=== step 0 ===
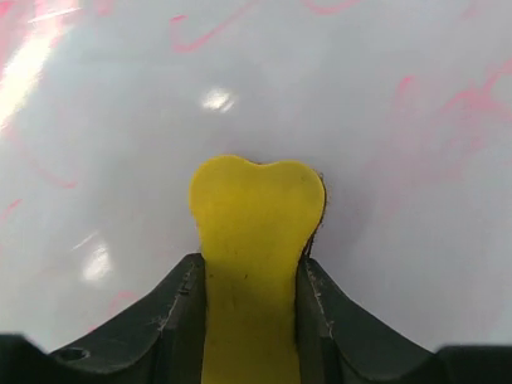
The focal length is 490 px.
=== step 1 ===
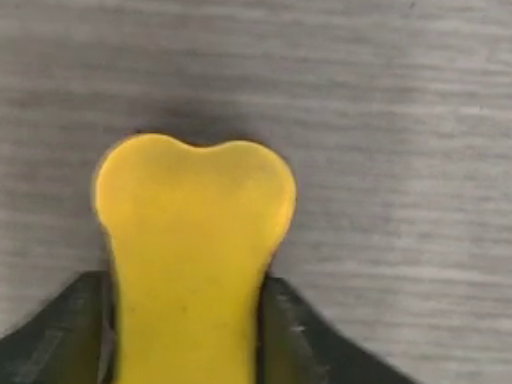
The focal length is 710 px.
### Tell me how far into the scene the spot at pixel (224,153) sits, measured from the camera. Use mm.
Approx. 130 millimetres

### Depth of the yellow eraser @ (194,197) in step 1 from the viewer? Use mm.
Approx. 130 millimetres

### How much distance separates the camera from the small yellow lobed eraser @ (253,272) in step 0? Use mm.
Approx. 130 millimetres

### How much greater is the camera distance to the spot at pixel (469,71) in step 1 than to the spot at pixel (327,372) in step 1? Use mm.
Approx. 58 millimetres

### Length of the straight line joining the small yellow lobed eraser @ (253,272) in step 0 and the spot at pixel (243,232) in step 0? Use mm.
Approx. 11 millimetres

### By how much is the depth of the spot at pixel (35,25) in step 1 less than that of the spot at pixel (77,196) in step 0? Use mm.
22 millimetres

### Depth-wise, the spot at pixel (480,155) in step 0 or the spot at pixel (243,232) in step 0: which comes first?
The spot at pixel (243,232) in step 0

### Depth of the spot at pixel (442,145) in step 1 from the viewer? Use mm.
Approx. 151 millimetres

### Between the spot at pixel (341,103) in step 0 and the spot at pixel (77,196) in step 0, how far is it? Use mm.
Approx. 90 millimetres

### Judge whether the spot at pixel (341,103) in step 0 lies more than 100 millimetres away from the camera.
Yes

